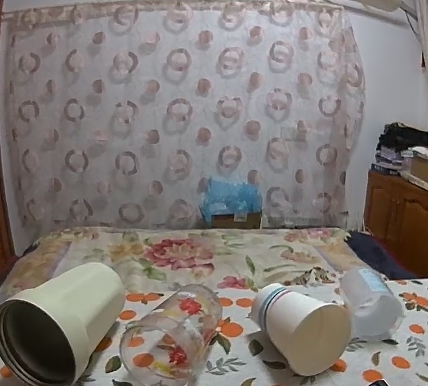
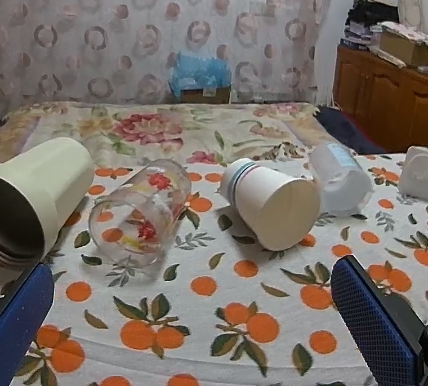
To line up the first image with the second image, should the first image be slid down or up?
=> up
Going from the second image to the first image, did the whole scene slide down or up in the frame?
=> down
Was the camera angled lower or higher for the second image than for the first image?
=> lower
